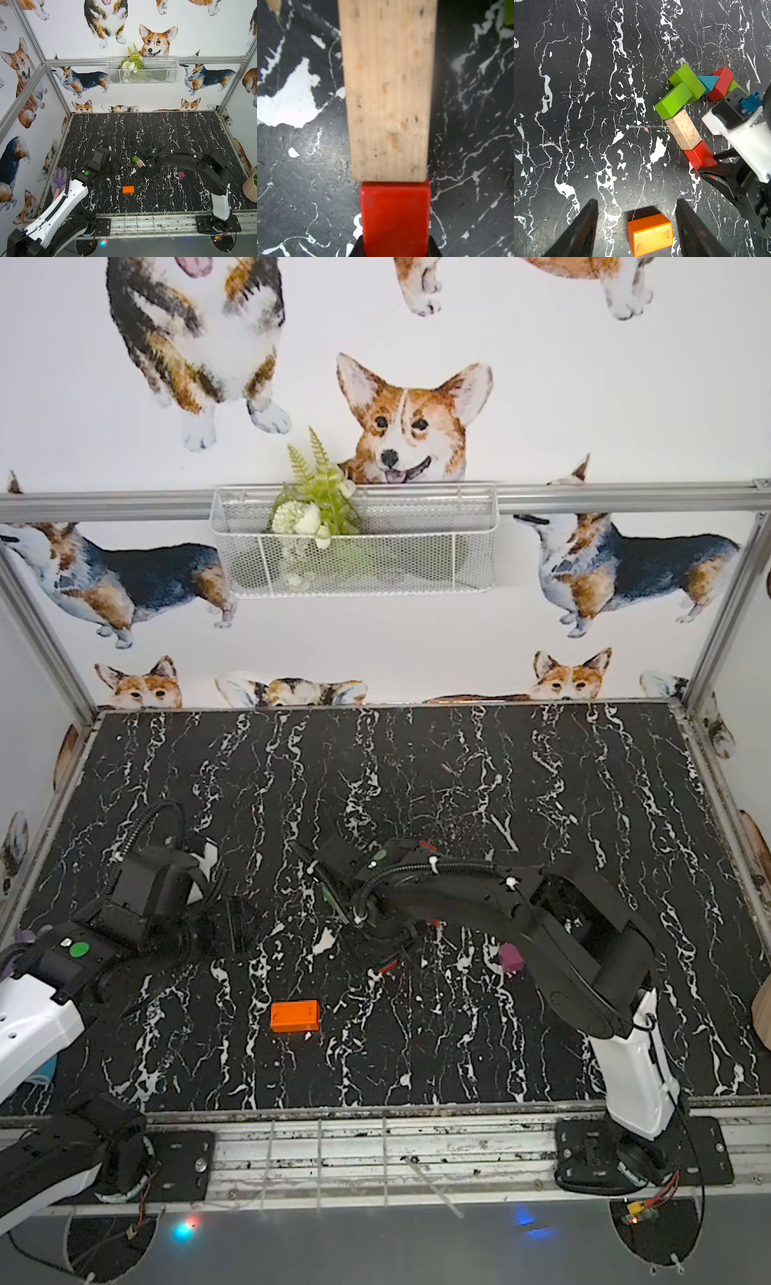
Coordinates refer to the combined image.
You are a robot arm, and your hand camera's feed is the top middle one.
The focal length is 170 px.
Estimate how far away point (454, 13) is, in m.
0.072
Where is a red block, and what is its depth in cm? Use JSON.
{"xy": [395, 211], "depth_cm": 6.5}
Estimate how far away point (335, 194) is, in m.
0.100
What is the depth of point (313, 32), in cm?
7.5
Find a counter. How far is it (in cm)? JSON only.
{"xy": [267, 164], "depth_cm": 9.4}
